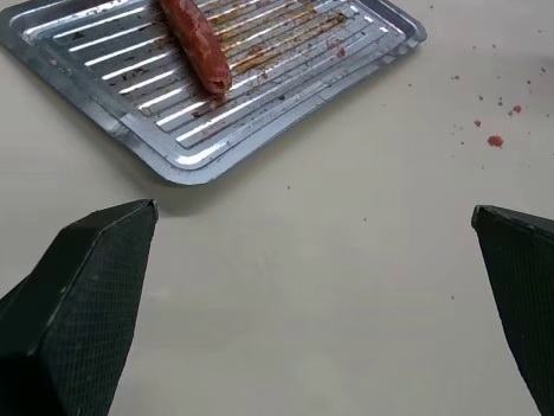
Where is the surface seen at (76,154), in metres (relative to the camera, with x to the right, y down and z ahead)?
(-0.087, -0.024, 0.204)

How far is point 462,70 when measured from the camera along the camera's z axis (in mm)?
324

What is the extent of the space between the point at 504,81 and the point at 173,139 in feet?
0.808

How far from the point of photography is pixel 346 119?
262 millimetres

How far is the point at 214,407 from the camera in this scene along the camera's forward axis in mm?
159

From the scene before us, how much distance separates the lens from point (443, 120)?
286 mm

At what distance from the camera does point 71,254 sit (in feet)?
0.228

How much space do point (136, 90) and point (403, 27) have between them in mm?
200

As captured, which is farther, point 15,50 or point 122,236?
point 15,50

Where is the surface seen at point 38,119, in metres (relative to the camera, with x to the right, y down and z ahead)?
(-0.108, -0.040, 0.211)

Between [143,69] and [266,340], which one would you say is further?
[143,69]

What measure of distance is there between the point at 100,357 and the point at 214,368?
3.98 inches

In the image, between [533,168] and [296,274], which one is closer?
[296,274]

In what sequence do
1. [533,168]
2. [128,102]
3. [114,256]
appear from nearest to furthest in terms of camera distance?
[114,256], [128,102], [533,168]

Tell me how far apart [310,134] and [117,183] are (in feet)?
0.332

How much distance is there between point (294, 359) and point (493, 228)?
105 mm

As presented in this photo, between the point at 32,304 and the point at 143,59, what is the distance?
210 millimetres

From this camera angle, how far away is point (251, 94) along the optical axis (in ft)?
0.833

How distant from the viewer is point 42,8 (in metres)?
0.240

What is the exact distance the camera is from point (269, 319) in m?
0.184

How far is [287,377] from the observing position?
0.172 m

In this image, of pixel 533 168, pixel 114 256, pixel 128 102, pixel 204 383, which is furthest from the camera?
pixel 533 168

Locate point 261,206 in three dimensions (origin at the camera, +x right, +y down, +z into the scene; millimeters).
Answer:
(-7, -1, 212)
